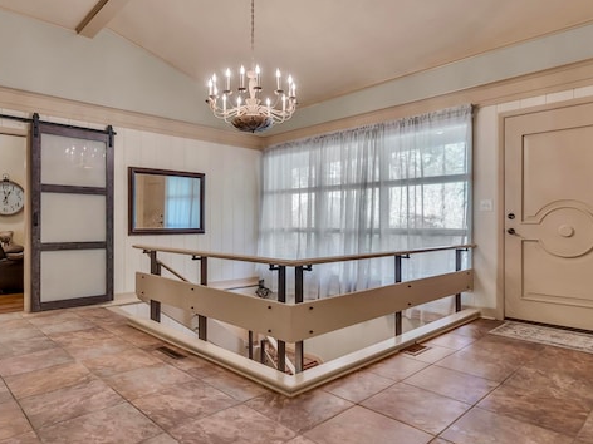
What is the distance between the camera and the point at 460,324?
3.82 m

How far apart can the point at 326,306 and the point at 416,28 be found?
3033 millimetres

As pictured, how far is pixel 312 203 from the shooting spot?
5.66 metres

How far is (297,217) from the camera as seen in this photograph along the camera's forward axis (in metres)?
5.86

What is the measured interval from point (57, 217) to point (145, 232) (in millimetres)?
1058

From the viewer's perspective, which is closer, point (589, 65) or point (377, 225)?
point (589, 65)

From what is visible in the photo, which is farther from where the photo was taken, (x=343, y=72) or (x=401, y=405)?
(x=343, y=72)

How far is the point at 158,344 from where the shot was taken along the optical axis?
10.5 ft

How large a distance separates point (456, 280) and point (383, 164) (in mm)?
1637

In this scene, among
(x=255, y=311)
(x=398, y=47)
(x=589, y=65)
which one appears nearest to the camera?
(x=255, y=311)

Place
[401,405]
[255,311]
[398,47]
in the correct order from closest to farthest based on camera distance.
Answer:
[401,405]
[255,311]
[398,47]

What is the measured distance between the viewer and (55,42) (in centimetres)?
435

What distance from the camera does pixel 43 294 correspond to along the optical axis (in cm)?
423

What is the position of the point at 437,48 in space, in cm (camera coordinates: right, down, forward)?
(149, -183, 425)

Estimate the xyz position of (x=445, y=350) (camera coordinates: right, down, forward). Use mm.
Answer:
(1162, 1011, 3074)

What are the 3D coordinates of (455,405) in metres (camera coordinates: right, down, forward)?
(0.86, 1.01, 2.13)

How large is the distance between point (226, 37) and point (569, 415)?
182 inches

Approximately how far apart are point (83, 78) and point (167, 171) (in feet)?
4.78

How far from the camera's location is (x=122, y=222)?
16.2 feet

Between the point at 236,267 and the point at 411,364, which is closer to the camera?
the point at 411,364

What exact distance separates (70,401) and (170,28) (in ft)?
13.4

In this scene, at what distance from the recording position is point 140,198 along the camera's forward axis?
16.7 ft

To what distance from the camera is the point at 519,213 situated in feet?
13.0
